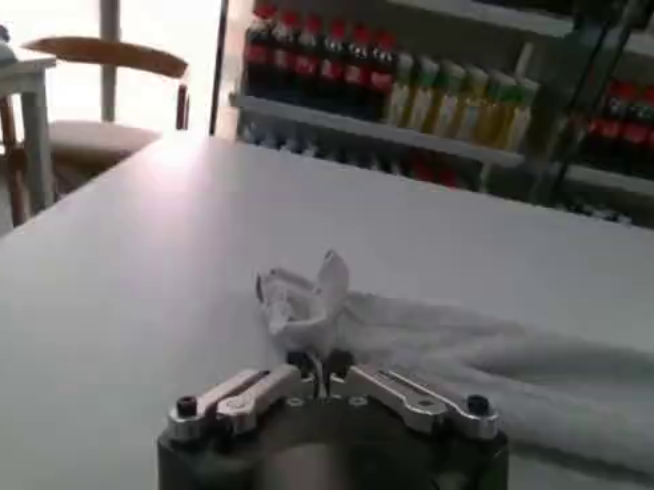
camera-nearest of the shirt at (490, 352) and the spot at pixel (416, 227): the shirt at (490, 352)
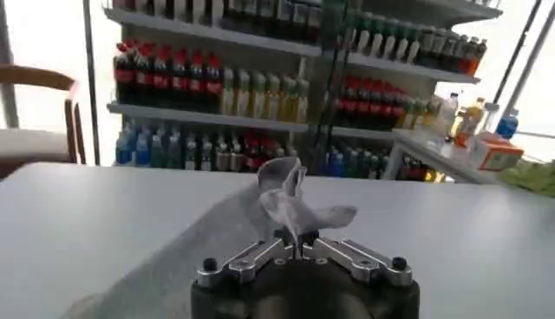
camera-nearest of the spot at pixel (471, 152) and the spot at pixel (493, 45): the spot at pixel (471, 152)
